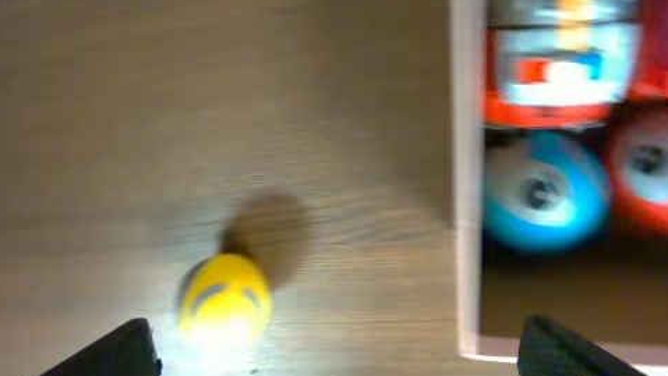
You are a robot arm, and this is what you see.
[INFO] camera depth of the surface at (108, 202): 32.4 cm
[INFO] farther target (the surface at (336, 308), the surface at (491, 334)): the surface at (336, 308)
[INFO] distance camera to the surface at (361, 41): 24.7 cm
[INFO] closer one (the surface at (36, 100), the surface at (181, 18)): the surface at (181, 18)
